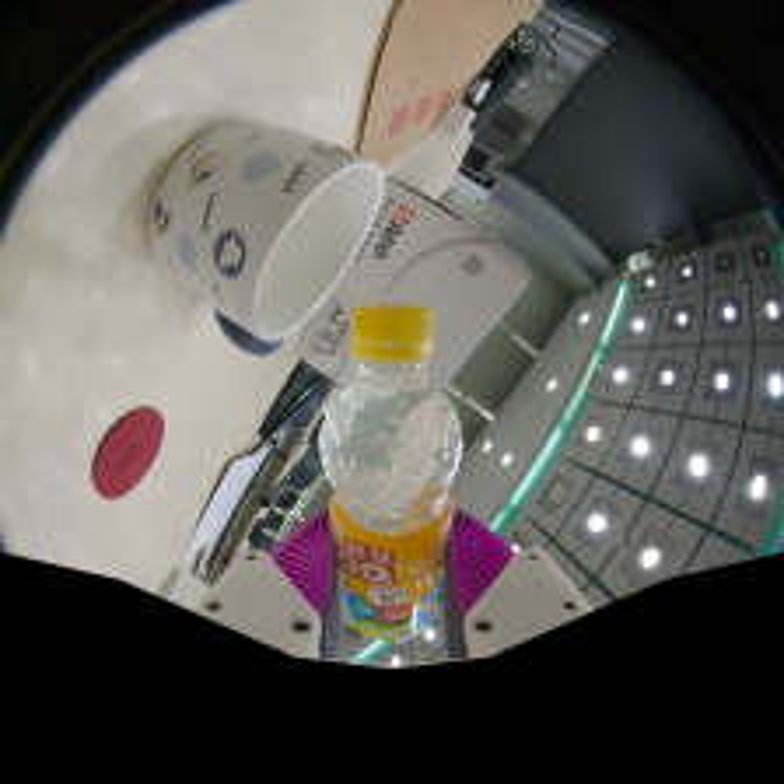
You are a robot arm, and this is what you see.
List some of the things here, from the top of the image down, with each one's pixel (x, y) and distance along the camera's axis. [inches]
- white paper cup: [257, 222]; 3.0 in
- white box: [414, 250]; 14.1 in

